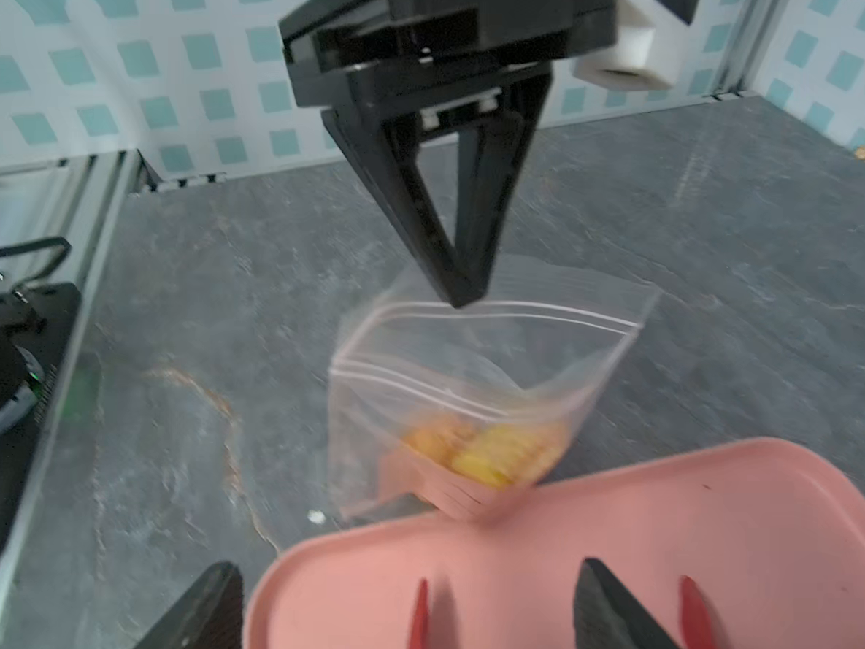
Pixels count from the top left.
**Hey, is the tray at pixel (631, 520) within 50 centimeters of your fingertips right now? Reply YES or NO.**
YES

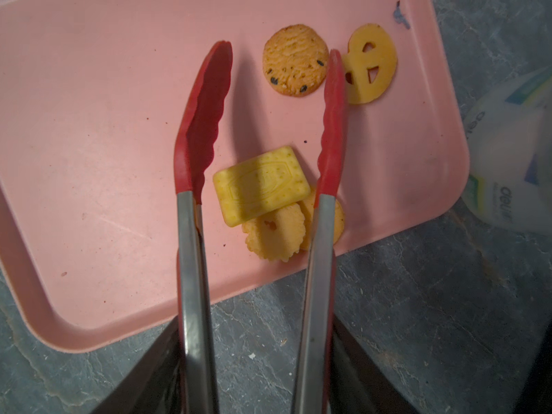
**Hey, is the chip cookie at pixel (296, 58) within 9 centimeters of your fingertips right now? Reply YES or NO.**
NO

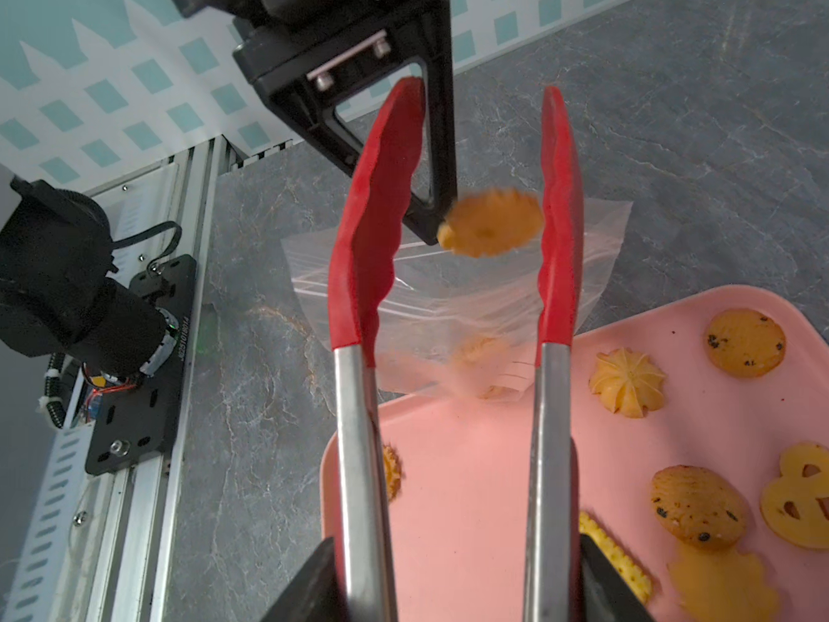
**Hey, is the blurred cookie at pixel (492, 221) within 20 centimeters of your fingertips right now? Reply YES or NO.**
YES

